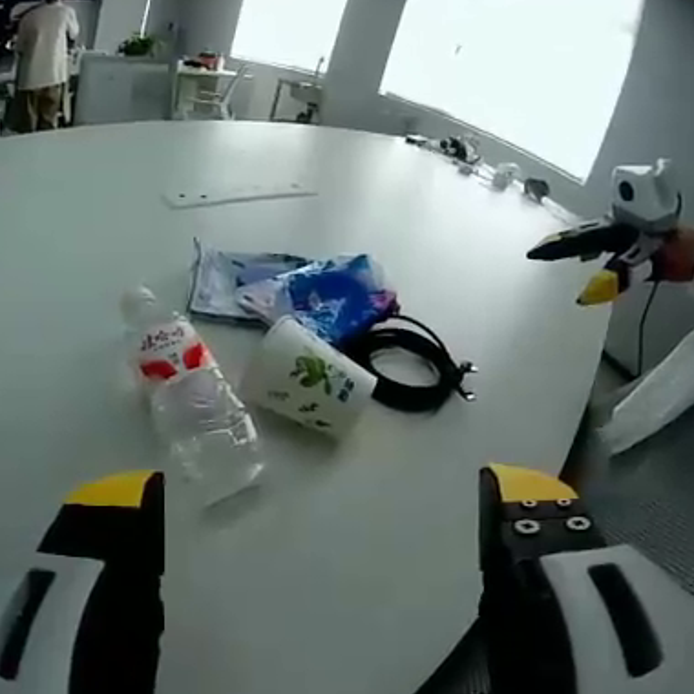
Pushing the bottle at pixel <203, 422> leftward: does that bring it nearer the image centre?
No.
If you covered the half of the photo that does show the bottle at pixel <203, 422>, which half would stay visible, right or left?
Right.
